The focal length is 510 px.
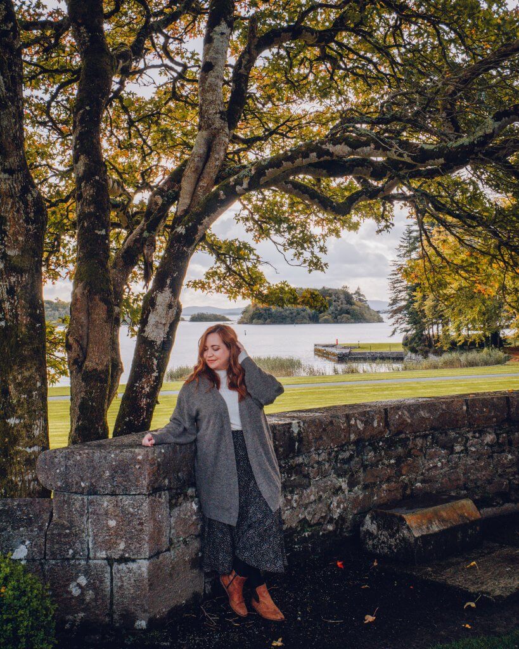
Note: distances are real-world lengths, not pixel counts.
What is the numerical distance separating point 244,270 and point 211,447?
22.0 feet

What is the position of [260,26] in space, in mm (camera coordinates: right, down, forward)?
(17, -4098, 6973)

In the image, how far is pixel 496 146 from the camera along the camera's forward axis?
505cm

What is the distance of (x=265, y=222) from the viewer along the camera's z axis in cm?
920

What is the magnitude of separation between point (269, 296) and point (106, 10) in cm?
558

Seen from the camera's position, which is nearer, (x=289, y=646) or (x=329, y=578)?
(x=289, y=646)

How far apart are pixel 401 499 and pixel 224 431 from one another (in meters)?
2.24

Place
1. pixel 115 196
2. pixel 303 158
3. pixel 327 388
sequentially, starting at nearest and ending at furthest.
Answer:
1. pixel 303 158
2. pixel 115 196
3. pixel 327 388

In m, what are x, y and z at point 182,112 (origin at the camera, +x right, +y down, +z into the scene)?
(-1.42, -3.90, 9.32)

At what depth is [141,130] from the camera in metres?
9.84

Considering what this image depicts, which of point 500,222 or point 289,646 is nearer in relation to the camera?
point 289,646

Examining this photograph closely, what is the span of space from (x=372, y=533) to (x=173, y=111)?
7.99 meters

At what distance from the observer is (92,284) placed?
15.4 ft

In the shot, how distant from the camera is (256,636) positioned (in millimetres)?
3199

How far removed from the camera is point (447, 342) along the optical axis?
120ft

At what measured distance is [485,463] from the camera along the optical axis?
209 inches

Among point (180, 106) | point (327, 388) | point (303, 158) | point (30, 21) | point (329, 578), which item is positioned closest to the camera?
point (329, 578)

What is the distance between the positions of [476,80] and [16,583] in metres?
6.52

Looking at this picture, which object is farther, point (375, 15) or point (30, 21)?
point (375, 15)

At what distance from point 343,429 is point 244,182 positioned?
2.58m

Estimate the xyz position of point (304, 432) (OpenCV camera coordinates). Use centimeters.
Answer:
(37, 90, 420)

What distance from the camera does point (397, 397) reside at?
535 inches

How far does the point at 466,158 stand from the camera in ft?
15.8
